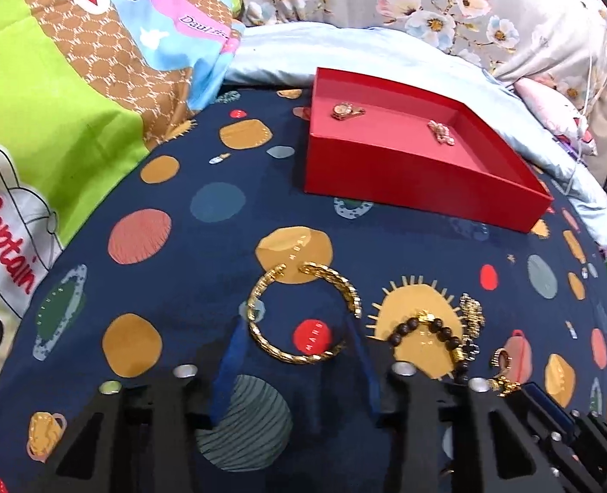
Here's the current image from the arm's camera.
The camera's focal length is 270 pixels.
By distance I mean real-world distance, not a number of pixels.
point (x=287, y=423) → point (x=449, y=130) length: 42 cm
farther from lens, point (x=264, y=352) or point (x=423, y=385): Point (x=264, y=352)
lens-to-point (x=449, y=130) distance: 34 cm
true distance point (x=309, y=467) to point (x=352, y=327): 7 cm
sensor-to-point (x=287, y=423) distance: 10 cm
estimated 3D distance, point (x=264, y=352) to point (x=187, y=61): 36 cm
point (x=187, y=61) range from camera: 27 cm
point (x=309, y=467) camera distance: 9 cm
